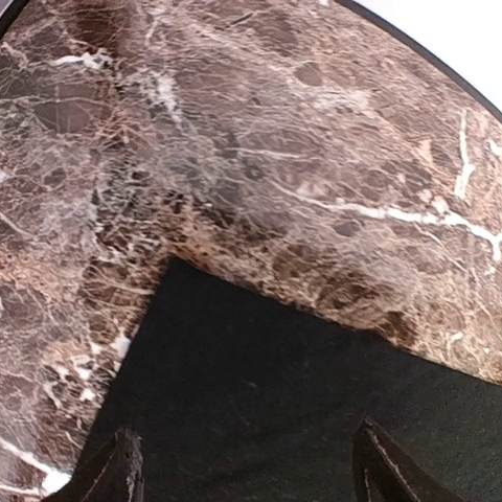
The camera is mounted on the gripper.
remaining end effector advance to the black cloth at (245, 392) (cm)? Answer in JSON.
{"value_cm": 5.9}

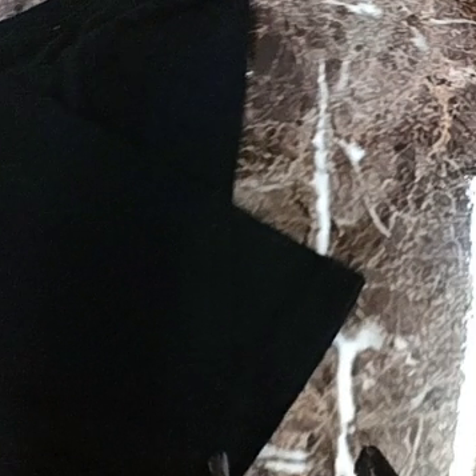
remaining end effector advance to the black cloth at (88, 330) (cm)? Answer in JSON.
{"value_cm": 7.6}

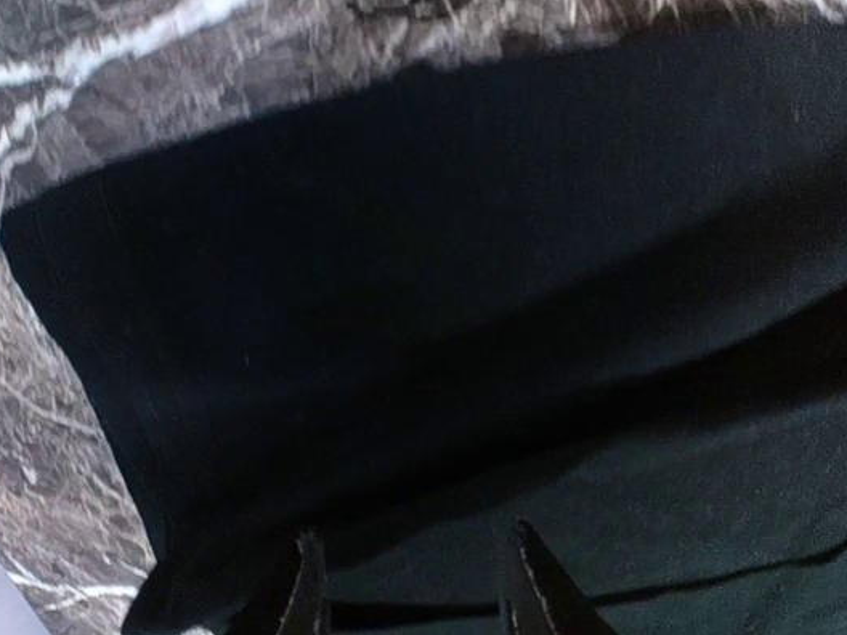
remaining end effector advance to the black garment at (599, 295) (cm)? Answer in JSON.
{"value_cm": 3.7}

